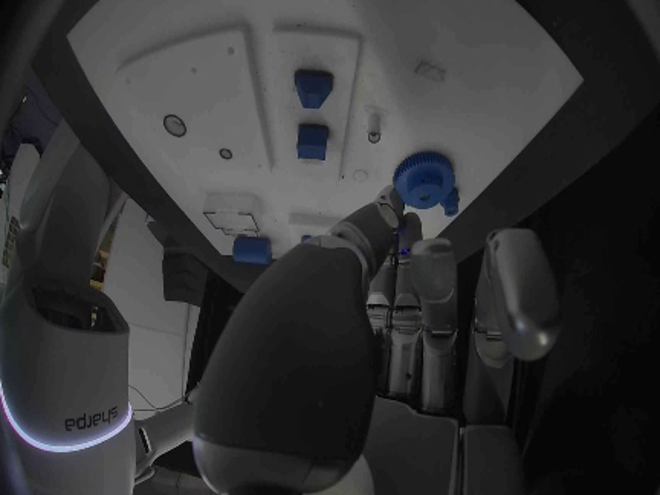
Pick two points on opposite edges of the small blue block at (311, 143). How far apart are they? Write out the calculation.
True size ≈ 2.0 cm
Endpoints: (310, 157), (314, 125)
Apparent size = √((314 − 310)² + (157 − 125)²) = 32 px
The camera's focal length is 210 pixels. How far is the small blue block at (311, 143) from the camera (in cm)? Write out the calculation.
Depth = focal length × true size ÷ apparent size = 210 × 2.0 ÷ 32 = 13.1 cm
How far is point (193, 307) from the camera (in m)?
1.491
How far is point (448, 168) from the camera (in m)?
0.153
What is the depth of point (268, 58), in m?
0.094
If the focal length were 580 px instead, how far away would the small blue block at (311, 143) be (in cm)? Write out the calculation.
Depth = focal length × true size ÷ apparent size = 580 × 2.0 ÷ 32 = 36.2 cm
